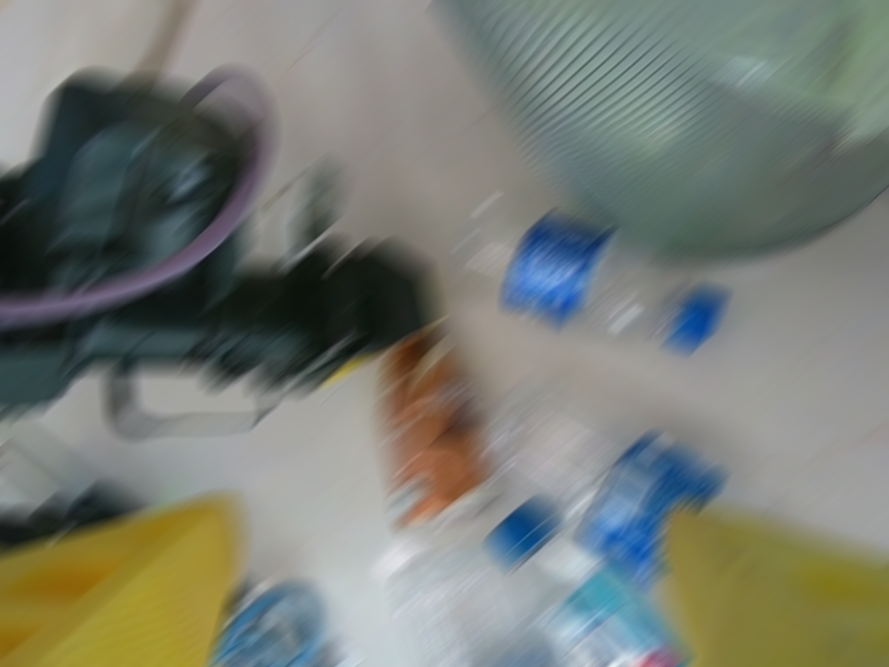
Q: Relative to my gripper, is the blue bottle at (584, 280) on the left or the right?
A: right
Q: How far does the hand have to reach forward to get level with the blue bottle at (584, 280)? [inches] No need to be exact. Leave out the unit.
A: 9
